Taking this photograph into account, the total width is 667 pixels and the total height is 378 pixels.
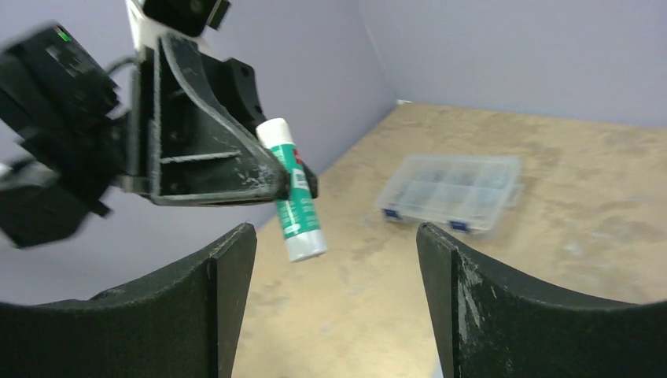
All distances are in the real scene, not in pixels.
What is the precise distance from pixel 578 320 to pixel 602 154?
1.791 ft

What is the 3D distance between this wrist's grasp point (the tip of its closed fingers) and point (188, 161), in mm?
105

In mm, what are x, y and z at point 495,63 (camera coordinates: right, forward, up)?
(285, 620, 238)

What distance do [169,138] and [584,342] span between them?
0.675ft

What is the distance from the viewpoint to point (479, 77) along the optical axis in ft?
2.194

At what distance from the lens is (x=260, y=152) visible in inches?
6.73

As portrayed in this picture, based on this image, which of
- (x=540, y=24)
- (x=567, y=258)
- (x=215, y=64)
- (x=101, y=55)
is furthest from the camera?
(x=101, y=55)

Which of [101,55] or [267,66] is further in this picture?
[267,66]

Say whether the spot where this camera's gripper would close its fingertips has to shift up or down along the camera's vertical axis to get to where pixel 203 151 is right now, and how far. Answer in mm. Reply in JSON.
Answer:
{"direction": "up", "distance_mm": 50}

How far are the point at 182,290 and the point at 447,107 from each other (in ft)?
2.539

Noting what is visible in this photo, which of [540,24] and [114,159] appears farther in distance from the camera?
[540,24]

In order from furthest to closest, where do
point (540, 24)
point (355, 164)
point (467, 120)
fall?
1. point (355, 164)
2. point (467, 120)
3. point (540, 24)

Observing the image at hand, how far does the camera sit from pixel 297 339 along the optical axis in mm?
507

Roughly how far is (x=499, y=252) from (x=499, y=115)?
33.1 centimetres

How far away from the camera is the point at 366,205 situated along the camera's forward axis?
25.91 inches

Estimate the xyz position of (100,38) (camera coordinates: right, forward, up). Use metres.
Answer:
(-0.403, 0.567, 0.261)

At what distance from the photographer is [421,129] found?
2.497ft

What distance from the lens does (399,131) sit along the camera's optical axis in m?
0.798

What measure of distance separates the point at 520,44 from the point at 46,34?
24.18 inches

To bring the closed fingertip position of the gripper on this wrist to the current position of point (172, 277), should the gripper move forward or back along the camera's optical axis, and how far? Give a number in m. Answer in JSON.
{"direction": "back", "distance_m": 0.054}

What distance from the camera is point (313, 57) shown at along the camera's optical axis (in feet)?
2.546

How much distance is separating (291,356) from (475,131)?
51.7cm

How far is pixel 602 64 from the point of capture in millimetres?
486

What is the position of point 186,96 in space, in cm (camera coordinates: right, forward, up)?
(-8.8, 19.6, 5.6)

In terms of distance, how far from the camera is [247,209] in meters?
0.789

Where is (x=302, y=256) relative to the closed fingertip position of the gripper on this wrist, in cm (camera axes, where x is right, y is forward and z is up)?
(-1.6, 1.9, -0.4)

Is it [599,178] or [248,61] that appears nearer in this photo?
[599,178]
